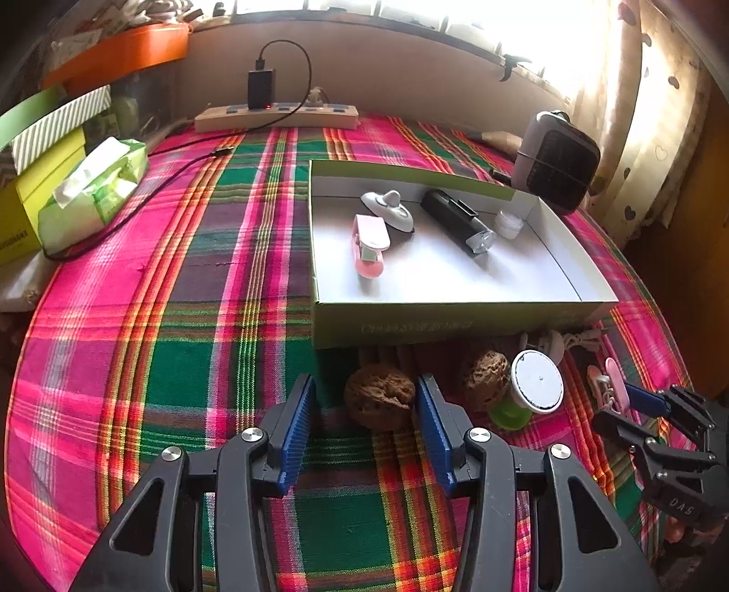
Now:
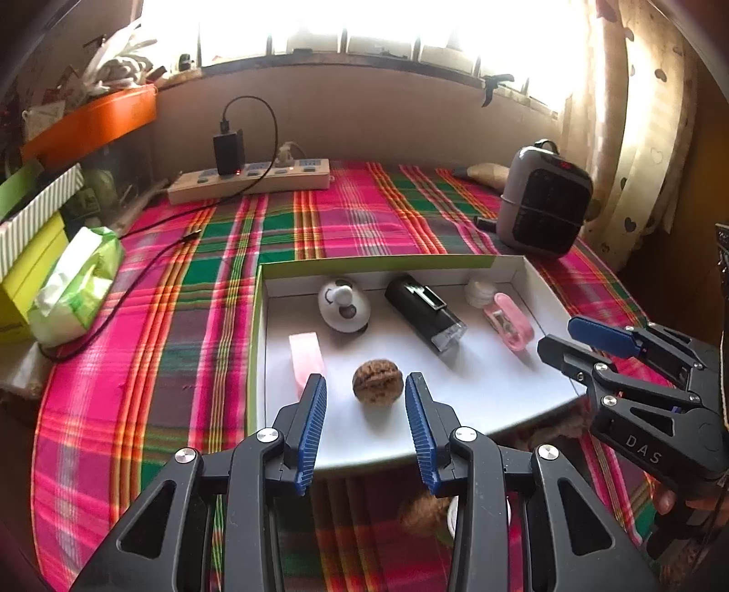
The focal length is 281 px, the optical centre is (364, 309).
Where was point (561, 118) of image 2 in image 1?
[572, 103]
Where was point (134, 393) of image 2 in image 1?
[155, 274]
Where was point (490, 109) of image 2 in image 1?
[507, 84]
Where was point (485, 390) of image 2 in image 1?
[514, 292]
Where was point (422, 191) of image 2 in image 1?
[441, 144]
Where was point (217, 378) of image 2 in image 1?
[256, 255]
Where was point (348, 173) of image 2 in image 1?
[371, 121]
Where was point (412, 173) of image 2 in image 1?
[430, 130]
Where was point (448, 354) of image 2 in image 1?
[480, 258]
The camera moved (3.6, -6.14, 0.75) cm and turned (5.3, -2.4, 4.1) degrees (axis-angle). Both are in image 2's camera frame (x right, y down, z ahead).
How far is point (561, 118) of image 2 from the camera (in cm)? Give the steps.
Match in image 1: (572, 103)
Lens distortion: too large to triangulate
Estimated depth ≈ 38.2 cm
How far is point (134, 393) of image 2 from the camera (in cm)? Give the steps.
Match in image 1: (155, 274)
Lens distortion: too large to triangulate
Estimated depth ≈ 14.9 cm
